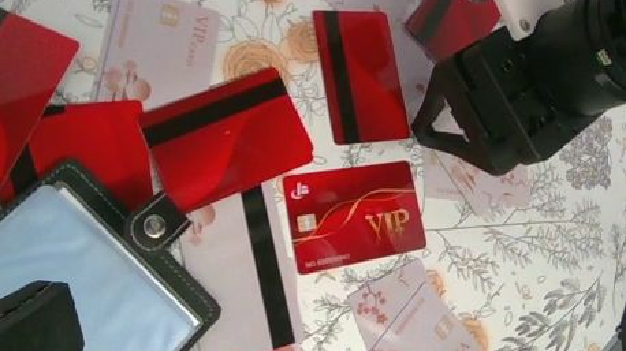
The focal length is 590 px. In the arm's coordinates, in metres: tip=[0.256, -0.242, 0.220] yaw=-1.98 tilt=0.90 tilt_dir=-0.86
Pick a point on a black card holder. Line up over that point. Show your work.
Black card holder: at (148, 242)
Where the gripper would land: (143, 315)
Error right in the picture ≈ -0.004 m
Error up in the picture ≈ 0.030 m
Picture right, in the arm's axes = (cos(yaw), sin(yaw)) = (cos(-1.98), sin(-1.98)) = (-0.398, -0.917)
Picture up, in the arm's axes = (-sin(yaw), cos(yaw)) = (0.917, -0.398)
Move = error right * picture right + error up * picture up = -0.004 * (-0.398, -0.917) + 0.030 * (0.917, -0.398) = (0.029, -0.008) m
Target = tip + move = (0.256, -0.242) + (0.029, -0.008) = (0.285, -0.250) m
Distance to move = sqrt(0.029^2 + (-0.008)^2) = 0.030 m
Lined up before moving (within 0.02 m)? 0.030 >= 0.02, so no
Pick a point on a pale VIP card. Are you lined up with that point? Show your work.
Pale VIP card: at (156, 62)
Where the gripper would land: (143, 315)
Error right in the picture ≈ -0.004 m
Error up in the picture ≈ 0.126 m
Picture right, in the arm's axes = (cos(yaw), sin(yaw)) = (cos(-1.98), sin(-1.98)) = (-0.398, -0.917)
Picture up, in the arm's axes = (-sin(yaw), cos(yaw)) = (0.917, -0.398)
Move = error right * picture right + error up * picture up = -0.004 * (-0.398, -0.917) + 0.126 * (0.917, -0.398) = (0.117, -0.046) m
Target = tip + move = (0.256, -0.242) + (0.117, -0.046) = (0.373, -0.288) m
Distance to move = sqrt(0.117^2 + (-0.046)^2) = 0.126 m
Lined up (within 0.02 m)? 0.126 >= 0.02, so no
